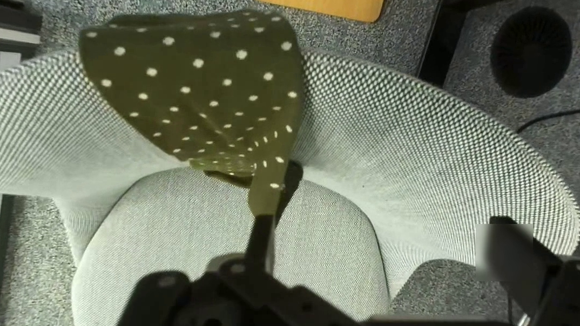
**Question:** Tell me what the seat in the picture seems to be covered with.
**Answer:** It seems to be covered in woven fabric.

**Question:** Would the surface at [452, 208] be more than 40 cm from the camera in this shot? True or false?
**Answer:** False.

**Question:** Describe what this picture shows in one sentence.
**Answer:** A dark olive cloth with white dots is draped over the back of a light grey upholstered chair on a grey carpet, with a black gripper reaching in from the bottom edge.

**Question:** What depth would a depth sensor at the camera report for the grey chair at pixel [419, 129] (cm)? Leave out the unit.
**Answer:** 19.9

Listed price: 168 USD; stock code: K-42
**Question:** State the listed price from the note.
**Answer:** 168 USD

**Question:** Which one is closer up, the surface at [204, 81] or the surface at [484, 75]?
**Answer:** surface at [204, 81]

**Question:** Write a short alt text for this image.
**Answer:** Black gripper at a polka-dot cloth draped over a curved chair.

